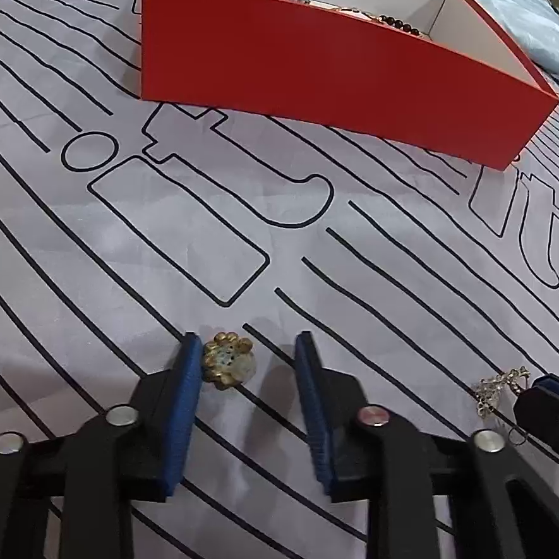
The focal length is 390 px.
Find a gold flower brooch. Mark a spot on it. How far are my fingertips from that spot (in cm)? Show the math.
Where the fingertips would meet: pixel (245, 342), depth ≈ 13.1 cm
Gold flower brooch: pixel (228, 363), depth ≈ 12.3 cm
Forward = object depth − fingertip depth = 12.3 − 13.1 = -0.8 cm
Right of the fingertips ≈ -0.5 cm
Down from the fingertips ≈ 0.5 cm
Total distance = √(forward² + right² + down²) = √((-0.8)² + (-0.5)² + 0.5²) = 1.1 cm
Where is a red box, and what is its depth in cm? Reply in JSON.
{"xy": [328, 84], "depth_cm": 17.1}
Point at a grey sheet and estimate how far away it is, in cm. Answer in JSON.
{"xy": [6, 273], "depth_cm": 12.5}
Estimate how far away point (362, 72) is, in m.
0.164
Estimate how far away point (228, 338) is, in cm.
12.8
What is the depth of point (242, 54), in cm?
16.0
